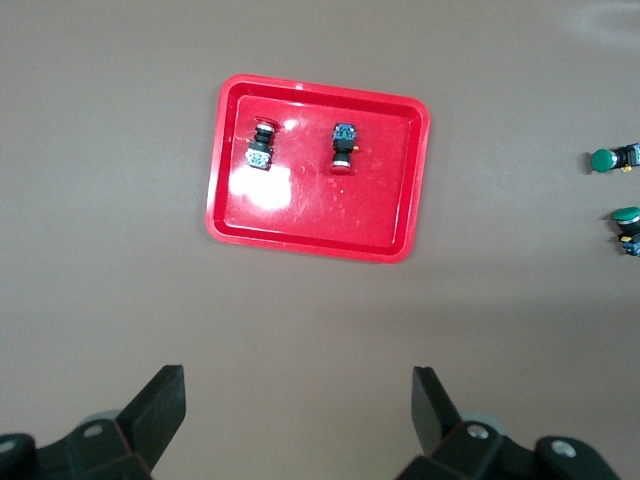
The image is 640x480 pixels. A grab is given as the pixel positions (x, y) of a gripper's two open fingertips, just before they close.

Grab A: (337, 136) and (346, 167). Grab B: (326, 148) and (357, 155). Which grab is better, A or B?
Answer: B

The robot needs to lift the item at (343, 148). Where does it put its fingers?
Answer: [[325, 147], [360, 150]]

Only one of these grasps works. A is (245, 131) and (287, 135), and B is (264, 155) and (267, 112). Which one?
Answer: A

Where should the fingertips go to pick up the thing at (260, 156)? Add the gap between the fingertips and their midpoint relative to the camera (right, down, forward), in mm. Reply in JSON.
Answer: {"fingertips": [[245, 142], [279, 148]], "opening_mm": 54, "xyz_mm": [-98, -159, 625]}

